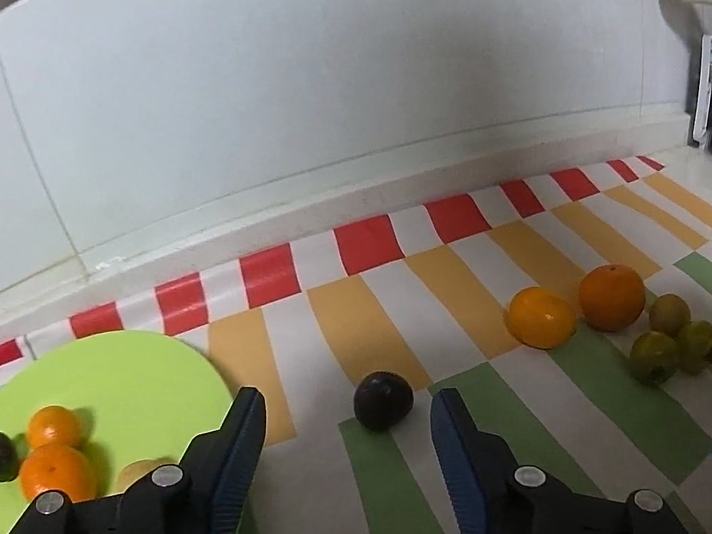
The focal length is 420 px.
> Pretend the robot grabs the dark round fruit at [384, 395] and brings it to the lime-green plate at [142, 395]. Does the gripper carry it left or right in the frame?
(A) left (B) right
A
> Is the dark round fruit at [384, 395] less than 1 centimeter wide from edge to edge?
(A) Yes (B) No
B
